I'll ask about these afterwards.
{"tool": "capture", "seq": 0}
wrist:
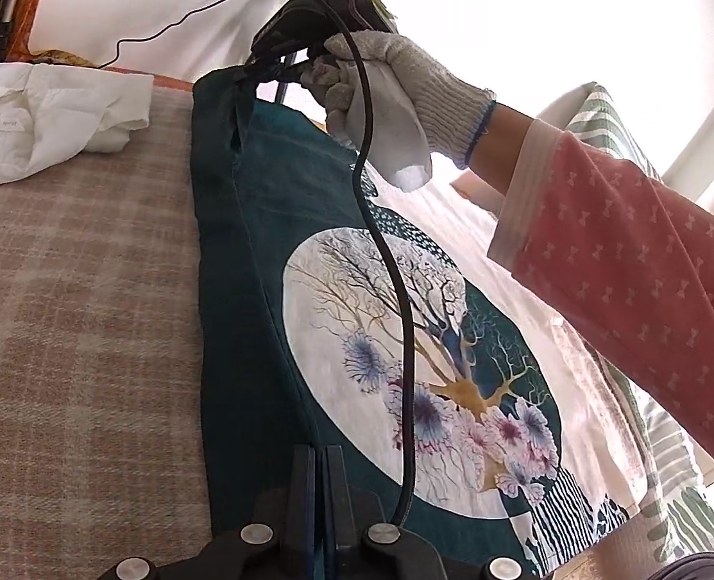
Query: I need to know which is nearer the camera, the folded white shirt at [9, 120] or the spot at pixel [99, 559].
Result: The spot at pixel [99, 559].
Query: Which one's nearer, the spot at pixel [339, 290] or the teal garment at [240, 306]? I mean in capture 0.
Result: The teal garment at [240, 306].
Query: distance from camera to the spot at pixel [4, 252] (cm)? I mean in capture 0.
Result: ~15.6 cm.
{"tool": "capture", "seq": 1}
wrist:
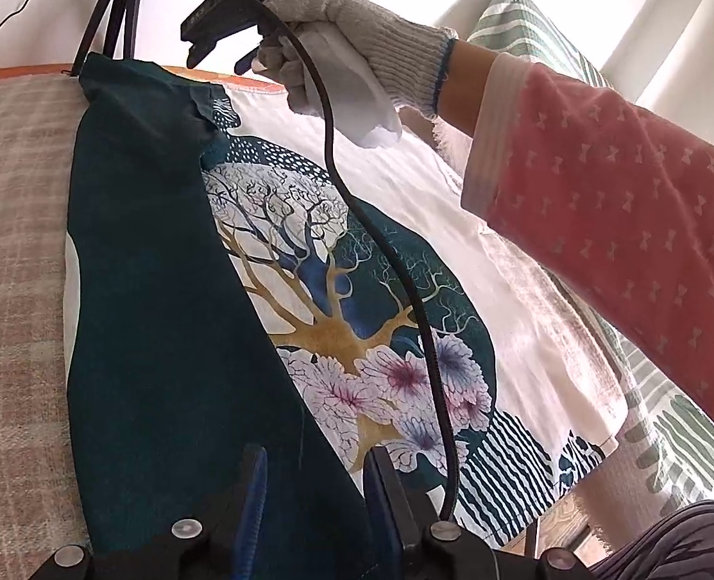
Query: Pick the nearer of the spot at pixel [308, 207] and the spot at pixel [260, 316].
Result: The spot at pixel [260, 316].
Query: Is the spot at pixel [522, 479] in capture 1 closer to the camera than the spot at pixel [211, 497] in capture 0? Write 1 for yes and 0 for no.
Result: 0
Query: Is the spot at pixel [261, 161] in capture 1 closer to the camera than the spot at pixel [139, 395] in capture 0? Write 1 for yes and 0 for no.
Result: 0
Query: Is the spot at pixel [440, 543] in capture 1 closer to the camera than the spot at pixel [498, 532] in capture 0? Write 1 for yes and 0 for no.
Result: 1
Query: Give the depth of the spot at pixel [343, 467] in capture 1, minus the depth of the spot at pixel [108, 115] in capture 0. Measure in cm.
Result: -8.1 cm.
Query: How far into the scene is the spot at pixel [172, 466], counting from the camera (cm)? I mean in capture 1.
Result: ~12.7 cm.
